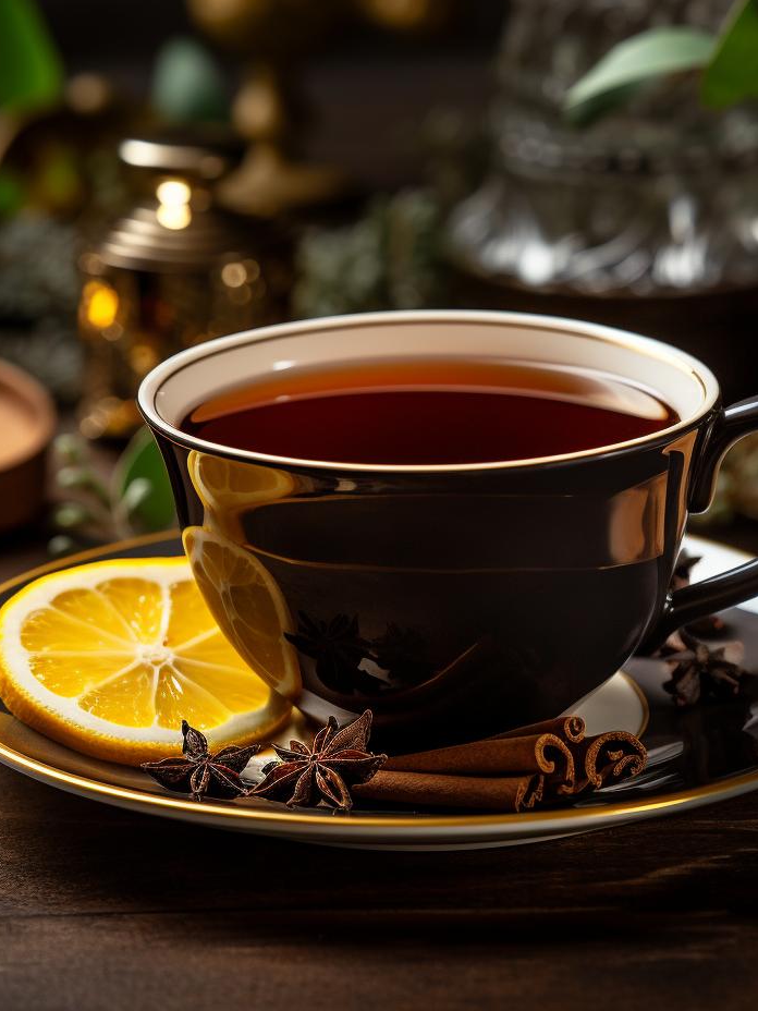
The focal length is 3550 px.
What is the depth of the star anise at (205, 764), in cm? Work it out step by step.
Edge pixels: (150, 764), (244, 792)
Physical size ≈ 1.7 cm
Apparent size = √((244 − 150)² + (792 − 764)²) = 98 px
Distance from the camera = focal length × physical size ÷ apparent size = 3550 × 1.7 ÷ 98 = 61.6 cm
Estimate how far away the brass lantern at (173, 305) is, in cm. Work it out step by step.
Edge pixels: (127, 138), (127, 438)
Physical size ≈ 7.4 cm
Apparent size = 438 − 138 = 300 px
Distance from the camera = focal length × physical size ÷ apparent size = 3550 × 7.4 ÷ 300 = 87.6 cm
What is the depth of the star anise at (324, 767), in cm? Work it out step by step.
Edge pixels: (246, 794), (371, 732)
Physical size ≈ 2.5 cm
Apparent size = √((371 − 246)² + (794 − 732)²) = 140 px
Distance from the camera = focal length × physical size ÷ apparent size = 3550 × 2.5 ÷ 140 = 63.4 cm
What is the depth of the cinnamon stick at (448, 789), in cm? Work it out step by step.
Edge pixels: (354, 788), (542, 795)
Physical size ≈ 3.3 cm
Apparent size = √((542 − 354)² + (795 − 788)²) = 188 px
Distance from the camera = focal length × physical size ÷ apparent size = 3550 × 3.3 ÷ 188 = 62.3 cm
